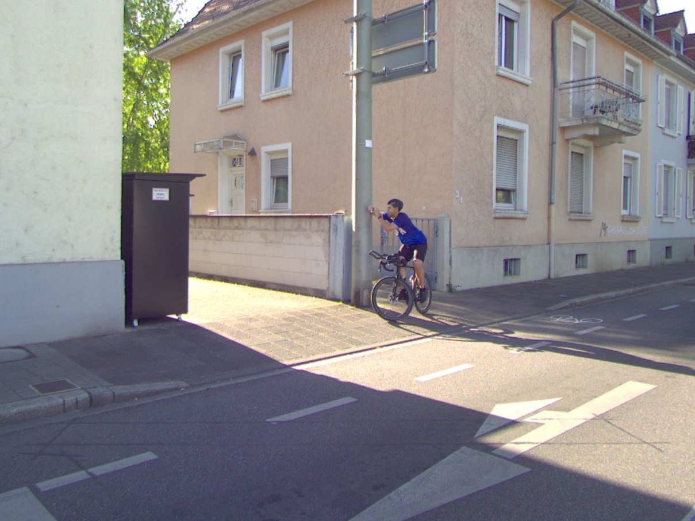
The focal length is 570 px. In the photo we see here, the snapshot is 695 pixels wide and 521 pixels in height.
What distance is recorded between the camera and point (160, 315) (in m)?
7.85

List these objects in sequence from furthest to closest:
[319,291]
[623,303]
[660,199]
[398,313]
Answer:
[660,199], [623,303], [319,291], [398,313]

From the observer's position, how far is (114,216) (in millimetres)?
6790

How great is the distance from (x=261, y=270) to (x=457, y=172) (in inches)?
183

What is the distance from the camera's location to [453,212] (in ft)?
41.2

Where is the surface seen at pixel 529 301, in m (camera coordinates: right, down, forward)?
(3.41, 0.75, 11.67)

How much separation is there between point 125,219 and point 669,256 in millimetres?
21969

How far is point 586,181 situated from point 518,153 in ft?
13.9

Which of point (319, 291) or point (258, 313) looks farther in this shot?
point (319, 291)

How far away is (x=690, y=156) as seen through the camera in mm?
25352

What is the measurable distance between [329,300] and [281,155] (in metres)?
7.62

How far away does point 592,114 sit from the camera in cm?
1574

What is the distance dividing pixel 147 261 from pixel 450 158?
7.47 metres

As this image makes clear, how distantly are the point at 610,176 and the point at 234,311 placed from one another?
14.7 metres

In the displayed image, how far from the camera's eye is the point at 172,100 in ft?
65.3

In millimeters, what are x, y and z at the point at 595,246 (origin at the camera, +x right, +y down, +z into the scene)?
(7208, -447, 18140)

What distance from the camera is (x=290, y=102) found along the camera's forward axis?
51.6 ft

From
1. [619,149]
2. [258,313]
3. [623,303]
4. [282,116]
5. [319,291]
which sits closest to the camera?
[258,313]

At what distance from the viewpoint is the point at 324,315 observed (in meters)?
8.74

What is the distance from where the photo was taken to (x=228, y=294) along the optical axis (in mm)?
10129

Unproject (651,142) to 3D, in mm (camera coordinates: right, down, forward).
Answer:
(10597, -4065, 21749)

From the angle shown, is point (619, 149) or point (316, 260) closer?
point (316, 260)

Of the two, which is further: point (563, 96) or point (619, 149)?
point (619, 149)
